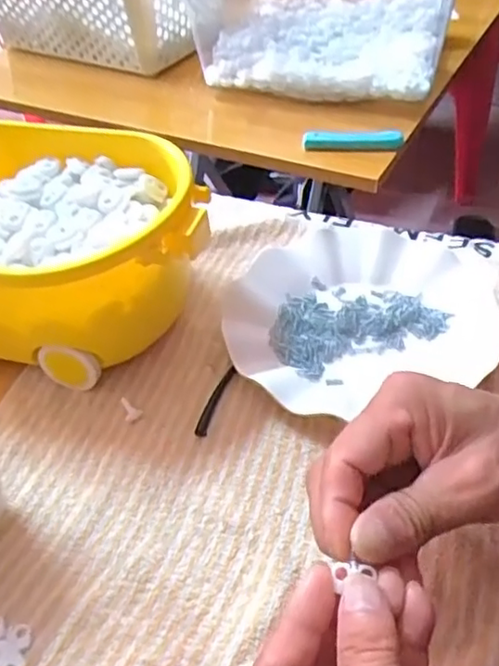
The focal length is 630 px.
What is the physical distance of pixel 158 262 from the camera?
36.7cm

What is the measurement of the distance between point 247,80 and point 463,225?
0.83 m

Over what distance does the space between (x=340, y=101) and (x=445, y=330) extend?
36.7 centimetres

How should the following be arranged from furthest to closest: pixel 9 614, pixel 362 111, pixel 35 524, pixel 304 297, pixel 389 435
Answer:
pixel 362 111 > pixel 304 297 > pixel 35 524 > pixel 9 614 > pixel 389 435

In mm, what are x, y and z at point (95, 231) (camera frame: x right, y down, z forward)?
(-98, -65, 406)

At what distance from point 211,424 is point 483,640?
0.622ft

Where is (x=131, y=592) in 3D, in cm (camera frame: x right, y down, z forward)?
(-6.0, 13.1, 31.9)

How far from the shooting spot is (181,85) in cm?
75.9

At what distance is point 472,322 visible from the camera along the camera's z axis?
0.42 metres

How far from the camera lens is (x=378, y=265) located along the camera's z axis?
473mm

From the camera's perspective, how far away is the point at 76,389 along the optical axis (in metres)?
0.42

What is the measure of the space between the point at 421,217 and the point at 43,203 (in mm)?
1185

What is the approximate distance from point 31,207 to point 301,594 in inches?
12.18

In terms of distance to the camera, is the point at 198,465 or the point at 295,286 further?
the point at 295,286

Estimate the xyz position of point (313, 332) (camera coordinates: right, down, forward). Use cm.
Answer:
(4.5, 0.0, 43.1)

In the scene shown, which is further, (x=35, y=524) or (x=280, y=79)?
(x=280, y=79)

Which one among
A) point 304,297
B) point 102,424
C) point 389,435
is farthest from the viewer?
point 304,297

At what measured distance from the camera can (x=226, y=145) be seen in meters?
0.66

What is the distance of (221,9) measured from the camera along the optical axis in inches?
32.34

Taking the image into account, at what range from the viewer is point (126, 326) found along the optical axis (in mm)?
390

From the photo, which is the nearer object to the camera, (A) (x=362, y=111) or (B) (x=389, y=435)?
(B) (x=389, y=435)

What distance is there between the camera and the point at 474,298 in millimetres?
433
